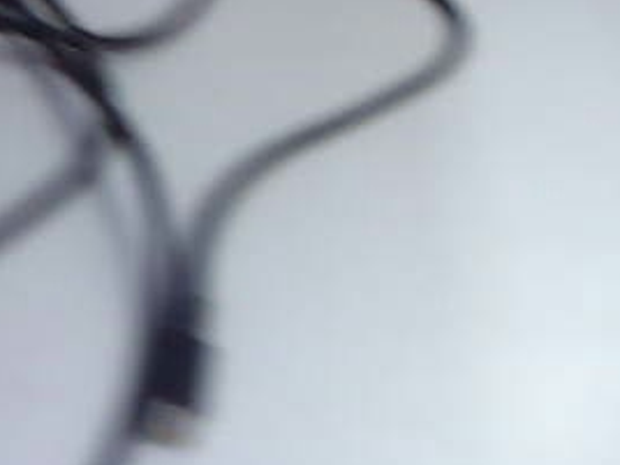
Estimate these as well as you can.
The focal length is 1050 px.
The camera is 189 mm above the tabletop.
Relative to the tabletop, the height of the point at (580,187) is 0 mm.
